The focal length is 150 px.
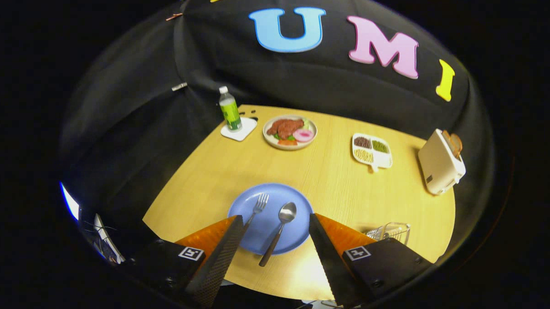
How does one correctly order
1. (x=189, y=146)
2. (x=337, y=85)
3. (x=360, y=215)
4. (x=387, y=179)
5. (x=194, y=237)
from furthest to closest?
1. (x=189, y=146)
2. (x=337, y=85)
3. (x=387, y=179)
4. (x=360, y=215)
5. (x=194, y=237)

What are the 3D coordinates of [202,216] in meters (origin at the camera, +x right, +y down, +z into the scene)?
(-0.208, 0.199, 0.352)

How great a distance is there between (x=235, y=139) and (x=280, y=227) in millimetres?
414

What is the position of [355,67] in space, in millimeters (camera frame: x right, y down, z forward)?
(334, -427, 454)

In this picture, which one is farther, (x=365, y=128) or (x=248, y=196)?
(x=365, y=128)

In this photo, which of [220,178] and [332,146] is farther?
[332,146]

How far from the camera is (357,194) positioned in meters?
0.359

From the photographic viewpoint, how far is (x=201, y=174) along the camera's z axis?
0.468 meters

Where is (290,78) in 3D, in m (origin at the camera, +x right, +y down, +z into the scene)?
(0.072, -0.412, 0.613)

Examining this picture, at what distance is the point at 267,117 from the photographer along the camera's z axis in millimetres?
694

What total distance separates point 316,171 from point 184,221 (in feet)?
1.435

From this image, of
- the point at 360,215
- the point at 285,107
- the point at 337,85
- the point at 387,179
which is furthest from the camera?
the point at 285,107

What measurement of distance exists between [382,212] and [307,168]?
27.8 centimetres

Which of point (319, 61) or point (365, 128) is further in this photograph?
point (365, 128)

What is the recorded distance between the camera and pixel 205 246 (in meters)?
0.077

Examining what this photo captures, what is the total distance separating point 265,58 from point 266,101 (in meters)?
0.279

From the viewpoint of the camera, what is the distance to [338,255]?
0.065m

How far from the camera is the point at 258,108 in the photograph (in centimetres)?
77.6

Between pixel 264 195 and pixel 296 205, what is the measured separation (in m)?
0.089

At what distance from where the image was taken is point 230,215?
0.323 metres

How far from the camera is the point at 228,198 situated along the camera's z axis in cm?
39.3

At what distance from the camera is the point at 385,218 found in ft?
0.940

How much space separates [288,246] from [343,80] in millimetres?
715
